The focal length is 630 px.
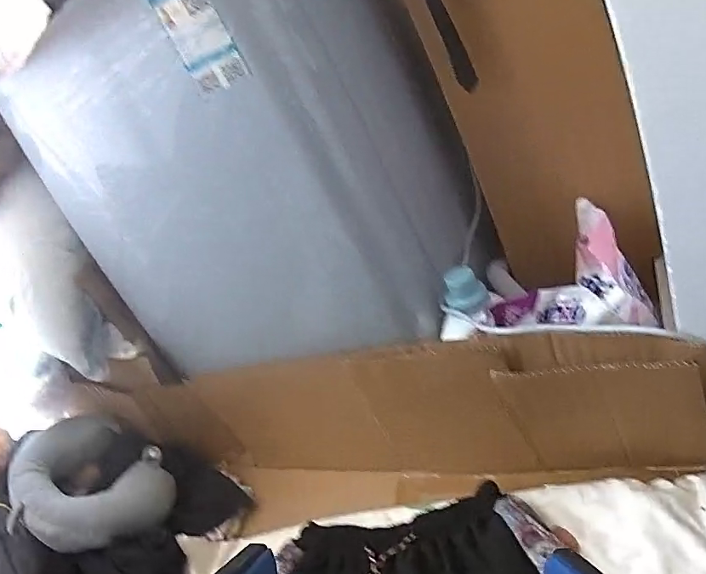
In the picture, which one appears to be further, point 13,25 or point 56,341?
point 56,341

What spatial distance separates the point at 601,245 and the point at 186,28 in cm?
54.4

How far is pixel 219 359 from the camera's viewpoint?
95.5 cm

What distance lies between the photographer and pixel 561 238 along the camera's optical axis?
0.916 m

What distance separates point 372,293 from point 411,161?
0.641 feet

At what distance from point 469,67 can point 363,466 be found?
1.948 ft

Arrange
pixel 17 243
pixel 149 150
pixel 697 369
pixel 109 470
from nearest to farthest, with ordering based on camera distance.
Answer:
1. pixel 697 369
2. pixel 149 150
3. pixel 17 243
4. pixel 109 470

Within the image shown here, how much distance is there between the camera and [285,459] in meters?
1.012

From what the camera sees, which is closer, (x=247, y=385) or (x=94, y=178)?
(x=94, y=178)

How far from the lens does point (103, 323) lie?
0.949 meters

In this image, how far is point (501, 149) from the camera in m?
0.866

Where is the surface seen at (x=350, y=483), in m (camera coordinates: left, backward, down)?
(0.007, -0.931, 0.296)

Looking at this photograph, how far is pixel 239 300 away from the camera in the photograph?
860 millimetres

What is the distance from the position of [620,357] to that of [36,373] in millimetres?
882

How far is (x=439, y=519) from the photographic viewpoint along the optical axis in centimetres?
74.1

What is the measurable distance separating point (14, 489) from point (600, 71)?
1.051 m

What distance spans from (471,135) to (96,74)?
507 millimetres

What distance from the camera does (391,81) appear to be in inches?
33.06

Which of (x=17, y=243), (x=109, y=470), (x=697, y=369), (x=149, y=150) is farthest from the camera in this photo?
(x=109, y=470)

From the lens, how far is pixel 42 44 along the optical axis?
690mm

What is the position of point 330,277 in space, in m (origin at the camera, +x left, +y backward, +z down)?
(0.028, -0.789, -0.012)

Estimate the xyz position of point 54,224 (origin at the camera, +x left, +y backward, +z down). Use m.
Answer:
(0.451, -0.888, -0.111)
